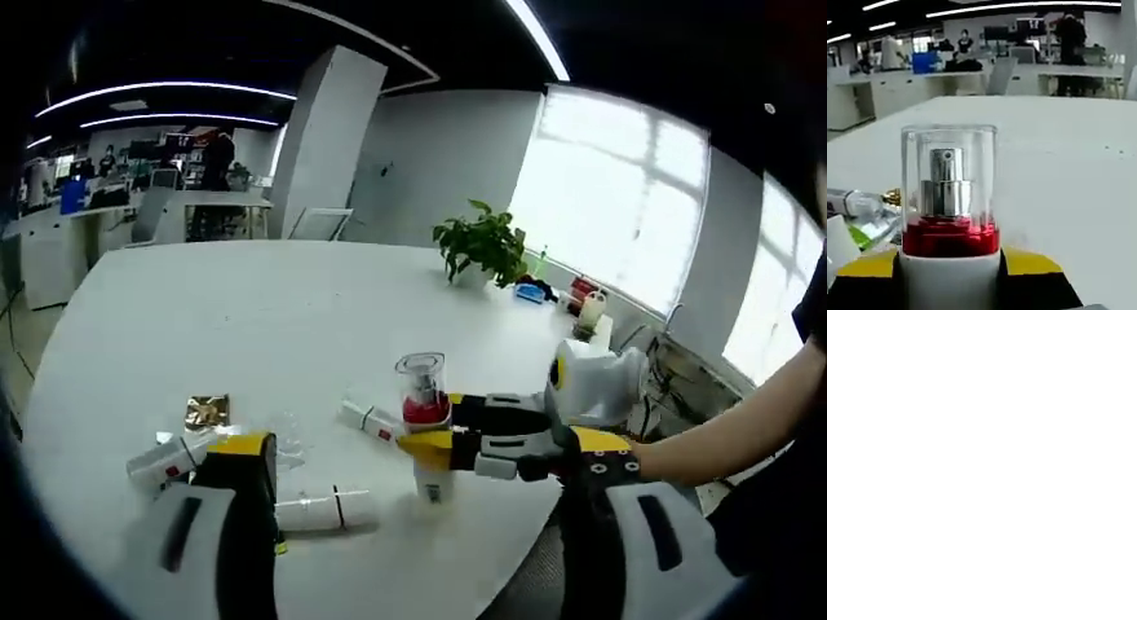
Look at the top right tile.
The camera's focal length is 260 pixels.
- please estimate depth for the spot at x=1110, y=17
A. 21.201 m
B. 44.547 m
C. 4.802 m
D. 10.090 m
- C
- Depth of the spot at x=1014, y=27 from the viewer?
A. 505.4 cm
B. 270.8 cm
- A
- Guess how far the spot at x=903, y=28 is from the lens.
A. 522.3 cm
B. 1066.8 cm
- A
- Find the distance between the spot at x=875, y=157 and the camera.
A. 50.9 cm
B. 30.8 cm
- A
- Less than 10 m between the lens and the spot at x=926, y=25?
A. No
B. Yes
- B
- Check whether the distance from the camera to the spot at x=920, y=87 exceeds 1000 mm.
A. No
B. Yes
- B
